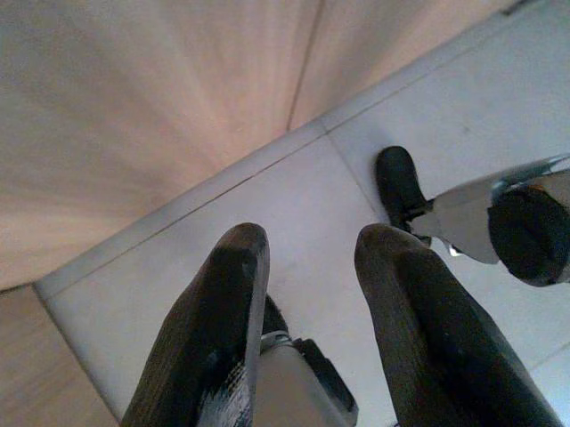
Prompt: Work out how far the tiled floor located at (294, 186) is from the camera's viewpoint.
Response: 64 cm.

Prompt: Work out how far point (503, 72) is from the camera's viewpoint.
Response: 67 cm.

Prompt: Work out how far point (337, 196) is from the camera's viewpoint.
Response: 65 cm.

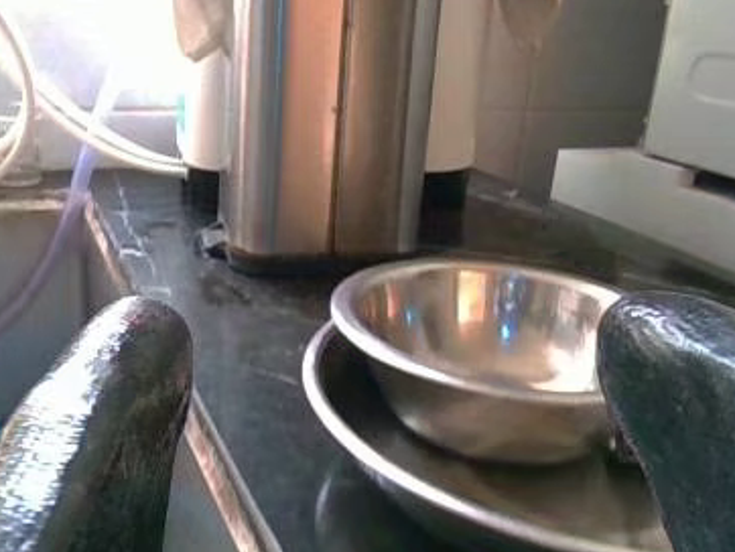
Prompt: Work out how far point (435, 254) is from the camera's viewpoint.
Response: 47 cm.

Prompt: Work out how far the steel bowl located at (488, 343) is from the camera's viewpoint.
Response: 30 cm.

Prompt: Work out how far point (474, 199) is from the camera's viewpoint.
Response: 60 cm.

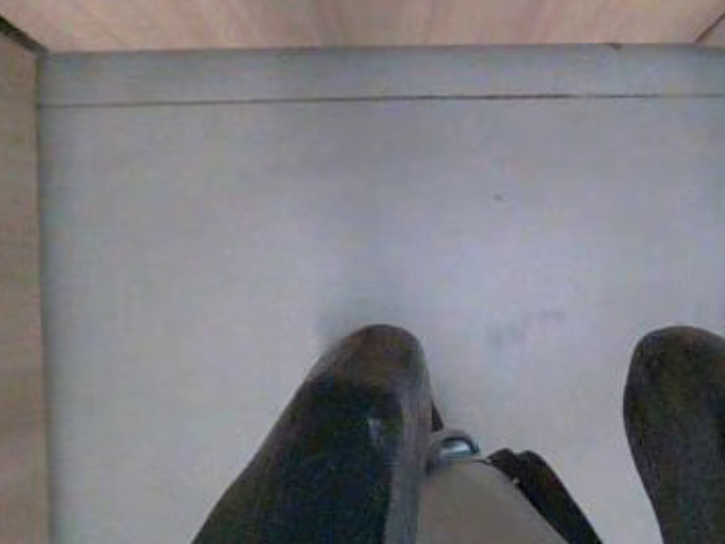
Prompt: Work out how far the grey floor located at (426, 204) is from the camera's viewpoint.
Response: 64 cm.

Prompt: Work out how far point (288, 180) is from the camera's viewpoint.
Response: 65 cm.

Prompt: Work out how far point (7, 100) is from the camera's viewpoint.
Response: 60 cm.

